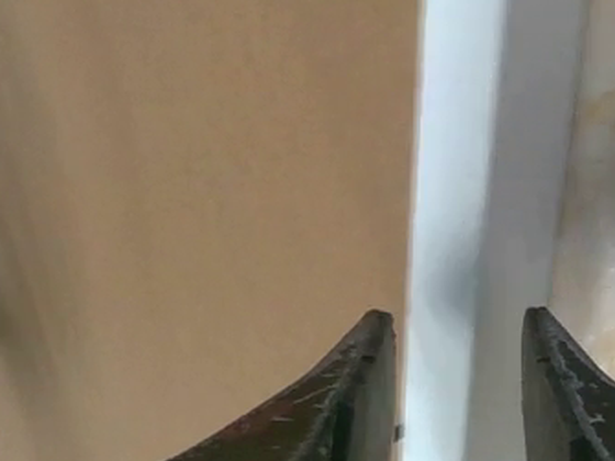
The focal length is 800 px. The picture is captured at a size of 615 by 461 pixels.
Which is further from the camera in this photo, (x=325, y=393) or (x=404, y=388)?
(x=404, y=388)

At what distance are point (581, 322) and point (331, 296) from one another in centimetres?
6.9

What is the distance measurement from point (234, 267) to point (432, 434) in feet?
0.282

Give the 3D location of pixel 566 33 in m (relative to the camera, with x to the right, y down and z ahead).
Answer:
(0.047, -0.036, 0.139)

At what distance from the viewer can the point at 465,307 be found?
0.155 meters

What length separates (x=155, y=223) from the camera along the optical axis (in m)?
0.263

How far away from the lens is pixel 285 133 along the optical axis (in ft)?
0.673

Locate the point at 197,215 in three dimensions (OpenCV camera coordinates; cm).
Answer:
(-3.1, -0.4, 24.4)

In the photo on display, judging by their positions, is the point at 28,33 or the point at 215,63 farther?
the point at 28,33

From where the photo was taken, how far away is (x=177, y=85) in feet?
0.779

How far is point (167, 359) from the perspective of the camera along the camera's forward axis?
0.282 meters

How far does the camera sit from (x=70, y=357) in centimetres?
34.7

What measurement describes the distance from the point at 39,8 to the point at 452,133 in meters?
0.200

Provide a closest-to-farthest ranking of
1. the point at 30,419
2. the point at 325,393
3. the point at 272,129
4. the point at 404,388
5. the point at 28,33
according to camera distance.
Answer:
the point at 325,393, the point at 404,388, the point at 272,129, the point at 28,33, the point at 30,419

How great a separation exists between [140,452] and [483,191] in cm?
22.0

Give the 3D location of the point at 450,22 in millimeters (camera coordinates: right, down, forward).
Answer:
(25, -36, 137)

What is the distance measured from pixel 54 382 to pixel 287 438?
0.997 feet

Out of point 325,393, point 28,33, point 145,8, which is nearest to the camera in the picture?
point 325,393

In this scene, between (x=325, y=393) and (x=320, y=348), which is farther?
(x=320, y=348)

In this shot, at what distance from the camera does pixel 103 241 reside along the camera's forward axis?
29.5 centimetres

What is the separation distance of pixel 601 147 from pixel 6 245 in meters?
0.289

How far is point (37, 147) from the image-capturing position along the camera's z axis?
31.8cm

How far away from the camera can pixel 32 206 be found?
336mm
